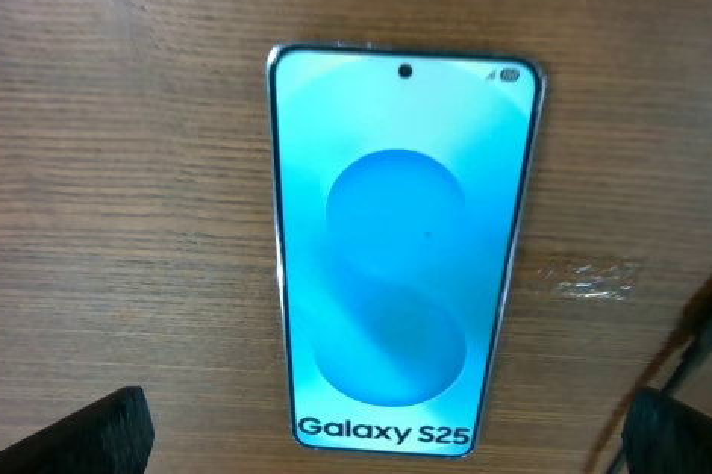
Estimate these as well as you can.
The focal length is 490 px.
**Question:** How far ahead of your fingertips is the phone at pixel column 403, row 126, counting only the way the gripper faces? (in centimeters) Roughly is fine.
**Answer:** Roughly 6 centimeters.

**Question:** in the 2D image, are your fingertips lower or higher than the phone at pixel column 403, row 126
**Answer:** Lower.

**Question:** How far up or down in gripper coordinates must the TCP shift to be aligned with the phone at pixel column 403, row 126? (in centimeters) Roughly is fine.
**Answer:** Up: 4 centimeters.

